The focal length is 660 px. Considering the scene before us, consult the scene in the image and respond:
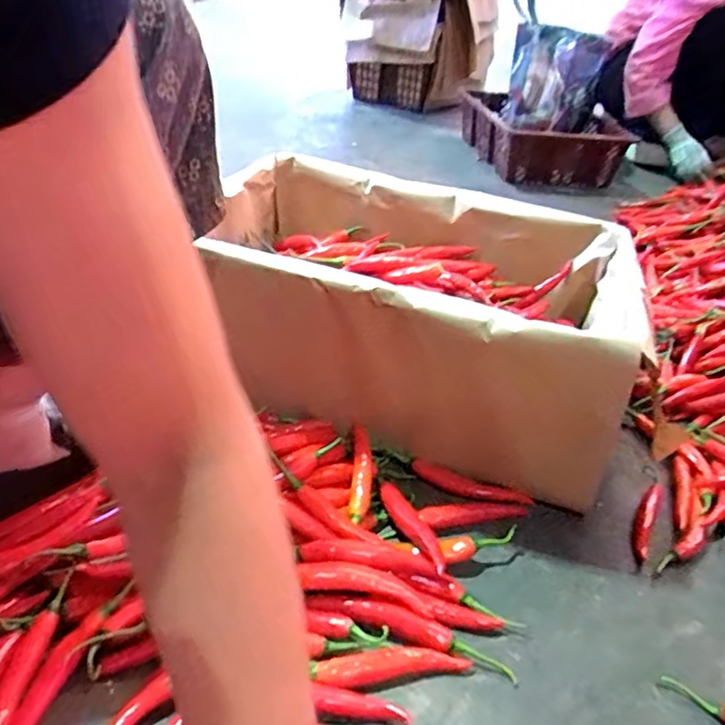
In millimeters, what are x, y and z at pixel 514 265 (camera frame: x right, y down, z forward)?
(183, -116, 792)

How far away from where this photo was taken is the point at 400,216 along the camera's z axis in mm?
850

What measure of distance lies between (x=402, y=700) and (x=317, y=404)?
303 millimetres

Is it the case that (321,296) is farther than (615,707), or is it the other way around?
(321,296)

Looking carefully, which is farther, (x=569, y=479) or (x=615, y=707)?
(x=569, y=479)

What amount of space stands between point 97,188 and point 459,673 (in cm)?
45.8

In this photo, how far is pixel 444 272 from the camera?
2.453 ft

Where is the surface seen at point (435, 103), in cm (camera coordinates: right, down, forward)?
(24.1, -85.5, 217.1)

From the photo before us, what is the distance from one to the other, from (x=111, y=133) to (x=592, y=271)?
0.671m

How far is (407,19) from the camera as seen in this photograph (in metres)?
2.070

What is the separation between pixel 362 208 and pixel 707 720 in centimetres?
65.6

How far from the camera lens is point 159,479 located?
28.6cm

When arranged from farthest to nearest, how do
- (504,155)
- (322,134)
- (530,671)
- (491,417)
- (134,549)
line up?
(322,134)
(504,155)
(491,417)
(530,671)
(134,549)

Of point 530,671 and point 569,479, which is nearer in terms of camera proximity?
point 530,671

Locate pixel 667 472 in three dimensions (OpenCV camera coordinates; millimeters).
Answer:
(346, 125, 745)

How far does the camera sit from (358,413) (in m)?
0.696

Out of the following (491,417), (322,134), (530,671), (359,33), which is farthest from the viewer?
(359,33)

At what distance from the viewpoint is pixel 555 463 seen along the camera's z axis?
2.113 feet

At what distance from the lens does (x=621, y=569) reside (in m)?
0.634

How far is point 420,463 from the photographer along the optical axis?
699 millimetres

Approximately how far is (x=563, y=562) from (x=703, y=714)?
164mm

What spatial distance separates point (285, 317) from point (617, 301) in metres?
0.377

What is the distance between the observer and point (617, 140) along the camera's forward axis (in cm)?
184.5
